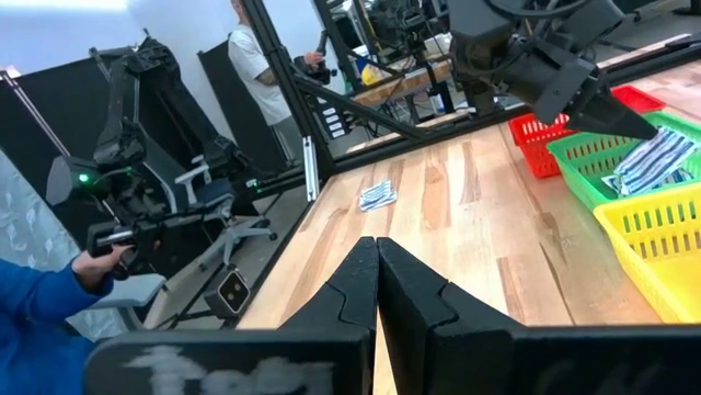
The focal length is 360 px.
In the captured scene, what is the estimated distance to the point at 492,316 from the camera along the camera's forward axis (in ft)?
0.20

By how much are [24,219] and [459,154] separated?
234.8cm

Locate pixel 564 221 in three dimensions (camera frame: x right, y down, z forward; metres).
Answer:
(0.227, 0.027, 0.374)

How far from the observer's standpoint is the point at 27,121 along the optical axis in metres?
2.26

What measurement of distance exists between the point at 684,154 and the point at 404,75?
164.4 cm

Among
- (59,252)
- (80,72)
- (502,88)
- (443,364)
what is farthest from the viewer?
(80,72)

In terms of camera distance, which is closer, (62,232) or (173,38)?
(62,232)

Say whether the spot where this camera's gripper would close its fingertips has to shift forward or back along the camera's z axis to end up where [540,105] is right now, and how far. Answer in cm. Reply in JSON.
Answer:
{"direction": "forward", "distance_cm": 19.9}

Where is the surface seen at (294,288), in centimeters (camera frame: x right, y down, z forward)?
(-7.4, 12.3, 47.6)

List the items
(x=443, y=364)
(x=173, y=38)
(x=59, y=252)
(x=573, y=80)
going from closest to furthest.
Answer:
(x=443, y=364), (x=573, y=80), (x=59, y=252), (x=173, y=38)

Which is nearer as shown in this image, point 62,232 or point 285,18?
point 62,232

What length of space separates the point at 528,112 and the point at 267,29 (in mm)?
543

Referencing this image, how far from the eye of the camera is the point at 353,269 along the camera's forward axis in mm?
82

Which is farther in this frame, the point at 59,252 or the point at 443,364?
the point at 59,252

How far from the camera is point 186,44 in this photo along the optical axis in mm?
3392

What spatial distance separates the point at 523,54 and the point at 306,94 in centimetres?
52.4

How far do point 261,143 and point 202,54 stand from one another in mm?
1013

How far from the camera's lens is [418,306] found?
65 mm

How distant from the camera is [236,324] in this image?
45.4cm

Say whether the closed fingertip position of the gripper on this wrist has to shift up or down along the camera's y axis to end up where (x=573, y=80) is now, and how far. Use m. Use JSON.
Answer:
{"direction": "up", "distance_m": 0.114}

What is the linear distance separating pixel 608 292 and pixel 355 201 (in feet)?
1.39

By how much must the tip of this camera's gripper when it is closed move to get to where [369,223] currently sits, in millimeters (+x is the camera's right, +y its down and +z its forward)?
(21, 24, 444)

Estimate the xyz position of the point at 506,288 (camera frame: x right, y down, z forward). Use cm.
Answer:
(14.5, 8.5, 32.8)

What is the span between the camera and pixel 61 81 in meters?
2.60

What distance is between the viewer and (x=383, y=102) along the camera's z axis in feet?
6.12

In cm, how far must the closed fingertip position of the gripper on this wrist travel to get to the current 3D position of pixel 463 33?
27.8

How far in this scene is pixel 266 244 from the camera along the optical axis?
292.3 centimetres
